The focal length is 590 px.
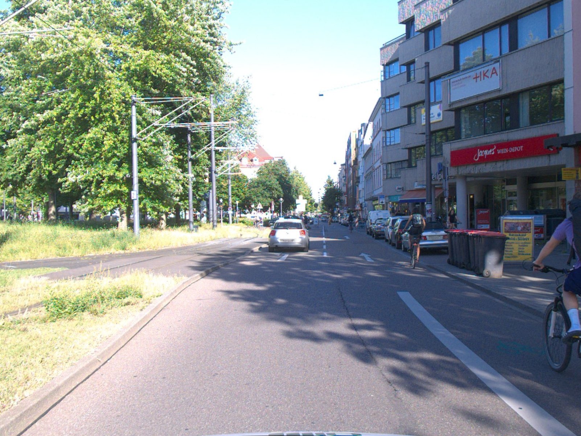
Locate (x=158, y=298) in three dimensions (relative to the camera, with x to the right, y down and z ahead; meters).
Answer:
(-2.36, 1.37, 10.45)

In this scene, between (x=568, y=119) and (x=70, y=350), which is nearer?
(x=70, y=350)

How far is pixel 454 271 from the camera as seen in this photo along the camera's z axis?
51.0 ft

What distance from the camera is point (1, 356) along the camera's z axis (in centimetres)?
595

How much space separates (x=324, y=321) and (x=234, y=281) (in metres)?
5.79

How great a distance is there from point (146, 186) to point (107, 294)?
2466cm

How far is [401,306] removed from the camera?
401 inches

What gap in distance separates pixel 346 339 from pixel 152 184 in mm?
27205

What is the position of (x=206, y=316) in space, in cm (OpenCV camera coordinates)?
(-130, 145, 909)

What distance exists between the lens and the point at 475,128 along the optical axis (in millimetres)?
36652

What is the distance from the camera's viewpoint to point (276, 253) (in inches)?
965

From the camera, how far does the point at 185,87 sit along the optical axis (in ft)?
114

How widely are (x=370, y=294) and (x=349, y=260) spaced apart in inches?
337

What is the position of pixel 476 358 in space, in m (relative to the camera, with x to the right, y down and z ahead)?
(2.03, 1.46, 6.43)

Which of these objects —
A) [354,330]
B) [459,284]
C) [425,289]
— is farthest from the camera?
[459,284]

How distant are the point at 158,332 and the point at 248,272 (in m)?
8.64

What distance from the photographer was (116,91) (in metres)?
29.9

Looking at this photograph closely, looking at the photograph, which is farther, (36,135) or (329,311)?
(36,135)

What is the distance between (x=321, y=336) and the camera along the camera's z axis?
7.61 m

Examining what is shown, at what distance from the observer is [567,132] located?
2108 centimetres

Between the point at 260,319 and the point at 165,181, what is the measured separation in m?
23.9

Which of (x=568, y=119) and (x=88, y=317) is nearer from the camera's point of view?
(x=88, y=317)

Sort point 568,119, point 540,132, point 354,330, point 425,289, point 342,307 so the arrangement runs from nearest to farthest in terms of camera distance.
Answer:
point 354,330
point 342,307
point 425,289
point 568,119
point 540,132
